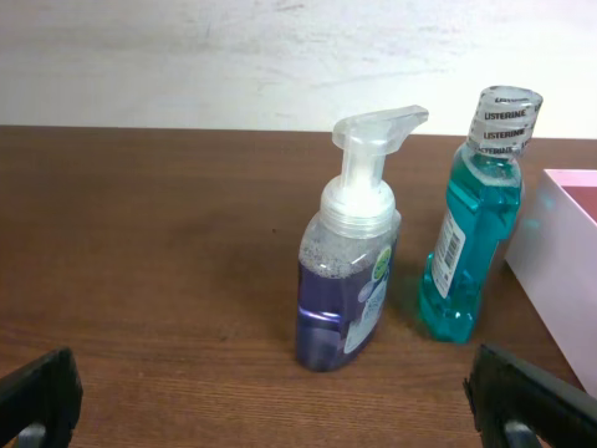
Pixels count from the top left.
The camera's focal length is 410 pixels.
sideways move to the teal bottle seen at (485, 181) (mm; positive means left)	-120
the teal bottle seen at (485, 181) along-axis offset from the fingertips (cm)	15.0
